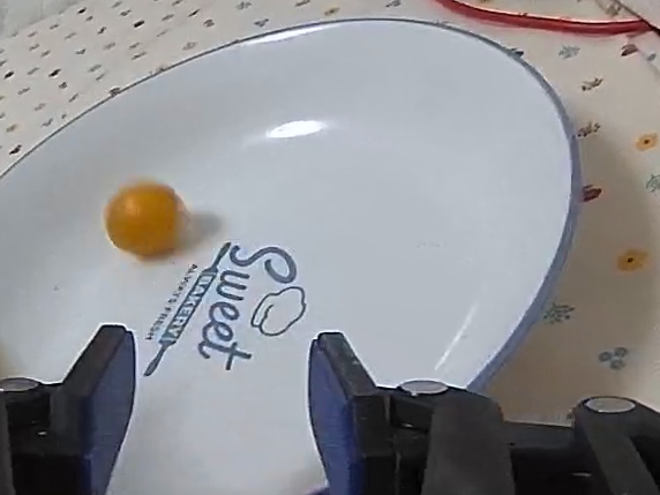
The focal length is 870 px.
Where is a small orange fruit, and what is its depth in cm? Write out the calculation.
Location: (144, 216)
Opposite edges: (104, 215), (180, 223)
Size in the image = sqrt((180 - 104)^2 + (223 - 215)^2) = 76 px
Real size ≈ 2.5 cm
Depth = focal length * real size / size in the image = 870 * 2.5 / 76 = 28.6 cm
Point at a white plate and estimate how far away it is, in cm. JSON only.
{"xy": [375, 179], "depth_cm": 26.6}
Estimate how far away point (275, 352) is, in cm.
23.0
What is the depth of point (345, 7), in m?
0.40
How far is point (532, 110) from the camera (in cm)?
21.9
